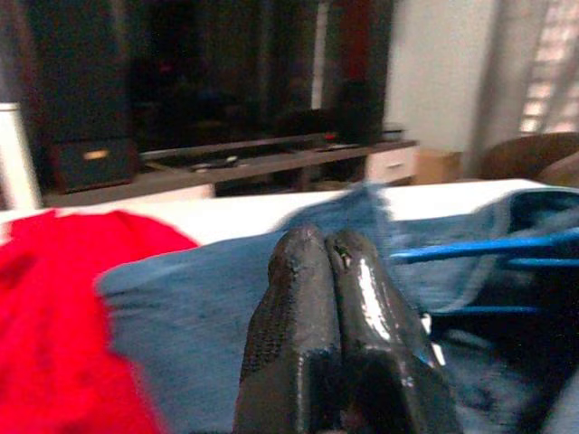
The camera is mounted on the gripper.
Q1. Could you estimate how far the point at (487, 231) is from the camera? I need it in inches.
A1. Estimated at 7.2 in.

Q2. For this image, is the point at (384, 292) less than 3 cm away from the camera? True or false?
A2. False.

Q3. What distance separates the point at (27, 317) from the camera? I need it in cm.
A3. 29.7 cm.

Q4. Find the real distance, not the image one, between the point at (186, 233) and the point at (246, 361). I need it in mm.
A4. That's roughly 533 mm.

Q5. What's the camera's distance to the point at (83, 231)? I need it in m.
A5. It's about 0.451 m away.

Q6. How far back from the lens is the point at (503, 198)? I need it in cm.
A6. Depth: 19.5 cm.

